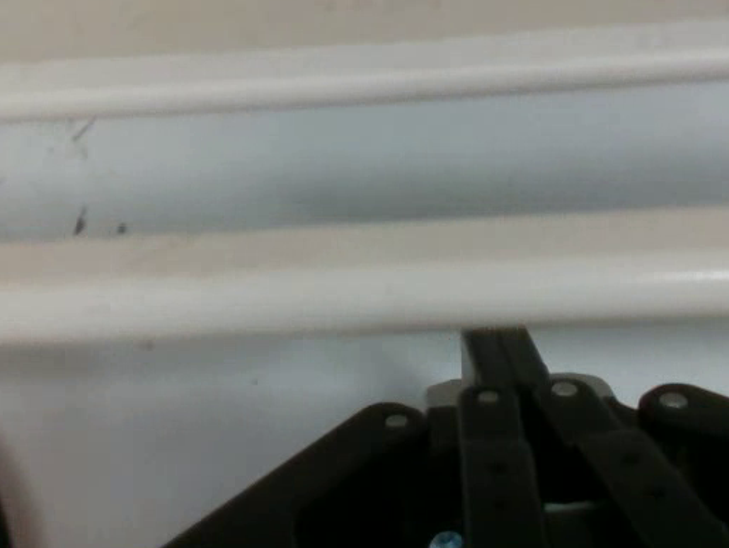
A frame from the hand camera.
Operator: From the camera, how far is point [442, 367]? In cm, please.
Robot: Around 26.6 centimetres.
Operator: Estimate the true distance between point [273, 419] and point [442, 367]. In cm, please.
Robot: Approximately 5.5 centimetres.
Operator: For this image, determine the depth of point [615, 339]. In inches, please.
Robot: 10.4 inches or so.
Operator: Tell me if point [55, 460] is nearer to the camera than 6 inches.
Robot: no
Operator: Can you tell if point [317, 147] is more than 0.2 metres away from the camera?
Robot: yes
